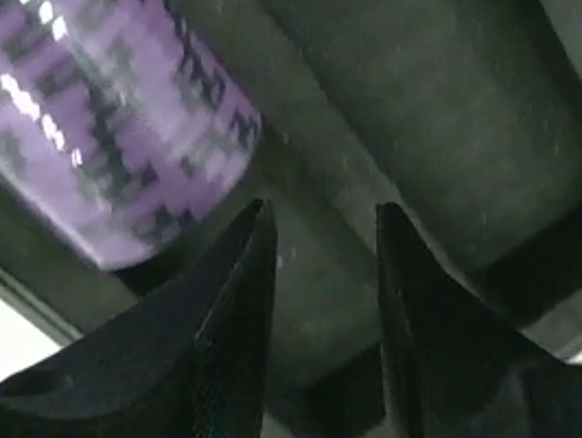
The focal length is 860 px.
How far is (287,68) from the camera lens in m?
0.145

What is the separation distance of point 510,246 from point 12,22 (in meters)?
0.131

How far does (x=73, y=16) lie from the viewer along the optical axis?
119mm

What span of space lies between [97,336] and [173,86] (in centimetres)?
4.9

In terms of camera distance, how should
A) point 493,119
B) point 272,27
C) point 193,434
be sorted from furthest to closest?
1. point 493,119
2. point 272,27
3. point 193,434

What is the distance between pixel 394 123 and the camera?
17.8 centimetres

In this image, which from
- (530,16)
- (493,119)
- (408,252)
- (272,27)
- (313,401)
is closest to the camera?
(408,252)

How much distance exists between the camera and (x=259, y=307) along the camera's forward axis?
0.128 metres

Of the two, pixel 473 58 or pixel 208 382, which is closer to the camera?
pixel 208 382

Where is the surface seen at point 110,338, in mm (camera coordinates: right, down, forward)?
(-18, 12, 92)

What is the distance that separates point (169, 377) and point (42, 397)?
1.1 centimetres

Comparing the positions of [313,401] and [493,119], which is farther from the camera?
[313,401]

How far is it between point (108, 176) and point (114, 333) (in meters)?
0.042

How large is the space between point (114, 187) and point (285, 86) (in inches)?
1.36

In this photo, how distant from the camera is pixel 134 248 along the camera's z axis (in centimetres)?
13.9

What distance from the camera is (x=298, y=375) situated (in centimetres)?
21.1

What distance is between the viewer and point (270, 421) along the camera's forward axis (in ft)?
0.632

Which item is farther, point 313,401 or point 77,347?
point 313,401

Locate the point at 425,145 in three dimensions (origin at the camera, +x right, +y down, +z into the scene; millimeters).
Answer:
(29, -16, 183)

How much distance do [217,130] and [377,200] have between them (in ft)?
0.137

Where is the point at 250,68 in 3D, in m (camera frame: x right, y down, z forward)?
(-0.007, -0.025, 0.143)

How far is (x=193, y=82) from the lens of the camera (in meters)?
0.133

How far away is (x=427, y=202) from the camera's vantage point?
19.0 centimetres
